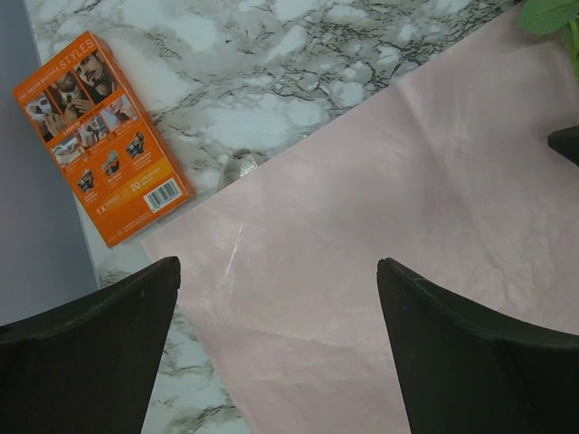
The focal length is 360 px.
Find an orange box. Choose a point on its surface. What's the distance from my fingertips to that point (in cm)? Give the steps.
Where the fingertips would meet: at (276, 266), depth: about 14.9 cm
Orange box: at (79, 101), depth: about 32.3 cm
Ahead = object depth - fingertip depth = 32.3 - 14.9 = 17.4 cm
Right of the fingertips: about -19.0 cm
Down from the fingertips: about -12.9 cm
Total distance = sqrt(ahead^2 + right^2 + down^2) = sqrt(17.4^2 + (-19.0)^2 + (-12.9)^2) = 28.8 cm
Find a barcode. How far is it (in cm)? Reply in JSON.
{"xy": [161, 196], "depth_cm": 32.6}
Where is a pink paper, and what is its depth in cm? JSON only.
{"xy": [439, 176], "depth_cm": 31.5}
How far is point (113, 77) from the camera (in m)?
0.316
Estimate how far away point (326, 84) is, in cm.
31.8
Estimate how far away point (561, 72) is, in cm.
29.2
